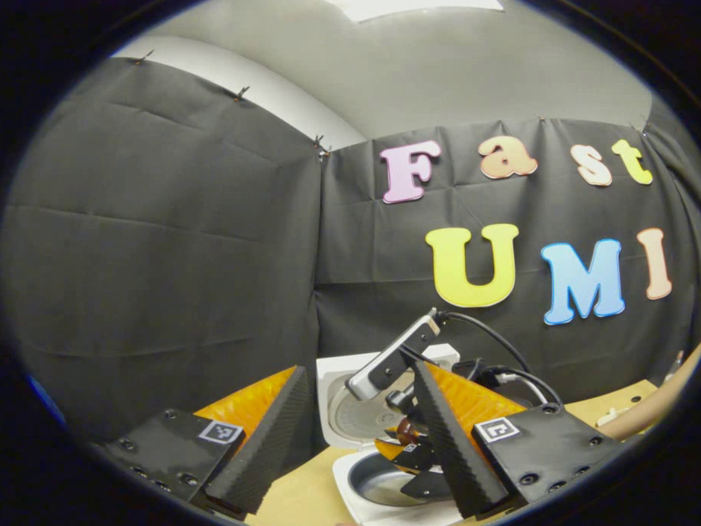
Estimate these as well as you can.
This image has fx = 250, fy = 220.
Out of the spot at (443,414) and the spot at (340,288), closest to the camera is the spot at (443,414).
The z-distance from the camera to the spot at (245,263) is 85.1 cm.
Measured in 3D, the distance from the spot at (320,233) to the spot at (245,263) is 45.7 cm.
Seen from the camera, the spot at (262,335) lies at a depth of 85.1 cm.
